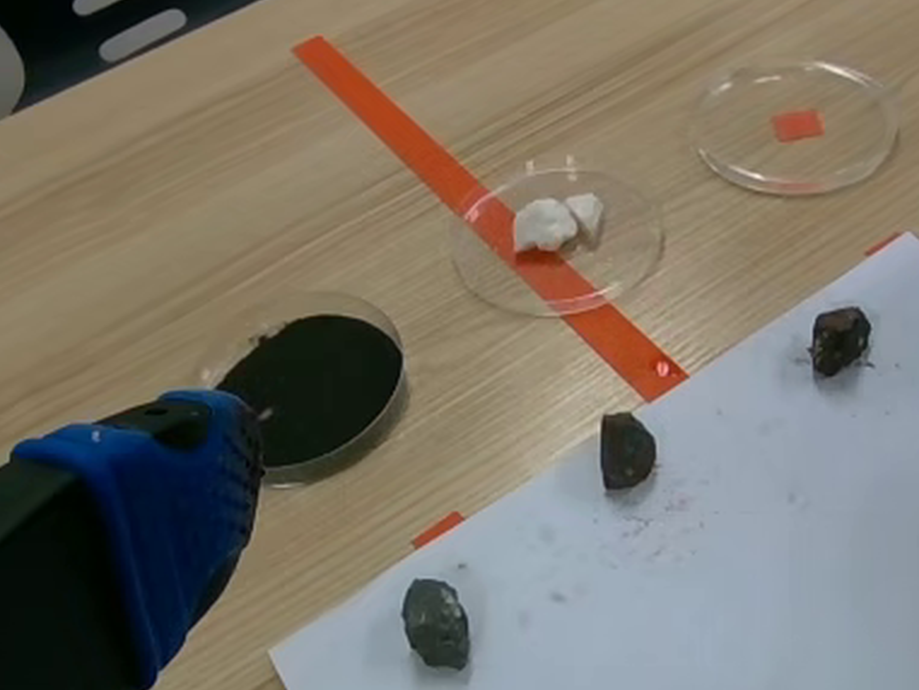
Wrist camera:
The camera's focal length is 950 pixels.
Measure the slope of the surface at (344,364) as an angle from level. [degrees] 4
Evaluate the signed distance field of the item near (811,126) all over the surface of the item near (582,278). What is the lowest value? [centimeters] 3.7
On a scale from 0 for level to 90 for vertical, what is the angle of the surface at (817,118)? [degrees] 0
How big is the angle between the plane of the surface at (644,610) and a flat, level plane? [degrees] 0
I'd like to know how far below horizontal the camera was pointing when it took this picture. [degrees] 48
